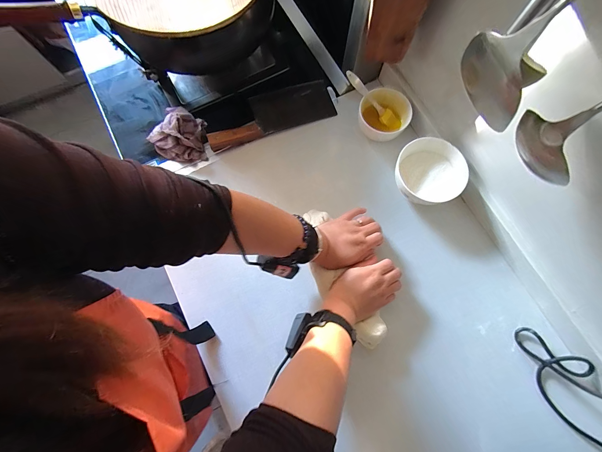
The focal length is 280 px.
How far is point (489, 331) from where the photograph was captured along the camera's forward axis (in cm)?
52.1

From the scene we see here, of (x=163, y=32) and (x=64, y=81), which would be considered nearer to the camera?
(x=163, y=32)

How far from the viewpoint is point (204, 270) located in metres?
0.530

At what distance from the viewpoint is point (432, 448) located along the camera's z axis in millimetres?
479

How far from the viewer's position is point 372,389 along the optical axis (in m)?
0.510

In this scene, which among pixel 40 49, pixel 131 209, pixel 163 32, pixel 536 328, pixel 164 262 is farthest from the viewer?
pixel 40 49

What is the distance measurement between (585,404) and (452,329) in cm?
25.2

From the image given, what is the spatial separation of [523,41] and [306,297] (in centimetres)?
45.6

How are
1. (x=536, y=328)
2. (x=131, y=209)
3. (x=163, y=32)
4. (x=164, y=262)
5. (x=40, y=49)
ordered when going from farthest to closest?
(x=40, y=49)
(x=536, y=328)
(x=163, y=32)
(x=164, y=262)
(x=131, y=209)

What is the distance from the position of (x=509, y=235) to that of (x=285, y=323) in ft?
1.505

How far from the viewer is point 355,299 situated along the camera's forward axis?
462mm

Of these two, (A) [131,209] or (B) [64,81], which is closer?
(A) [131,209]

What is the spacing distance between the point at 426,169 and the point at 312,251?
30.7 cm

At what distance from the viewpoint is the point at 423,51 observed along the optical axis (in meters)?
0.515

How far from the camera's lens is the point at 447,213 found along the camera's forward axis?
1.884 ft

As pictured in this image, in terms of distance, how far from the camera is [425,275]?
0.578 m

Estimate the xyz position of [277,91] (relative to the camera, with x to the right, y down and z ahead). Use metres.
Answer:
(-0.053, -0.305, 0.638)

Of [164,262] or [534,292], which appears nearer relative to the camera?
[164,262]

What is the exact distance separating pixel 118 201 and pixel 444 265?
56.5 cm

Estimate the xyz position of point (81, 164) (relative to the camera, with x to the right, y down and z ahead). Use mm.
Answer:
(-158, -44, 203)

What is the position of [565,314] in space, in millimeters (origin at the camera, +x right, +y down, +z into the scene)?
(483, 161, 515)

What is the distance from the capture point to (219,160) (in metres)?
0.616

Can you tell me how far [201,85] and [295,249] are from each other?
47.0 centimetres
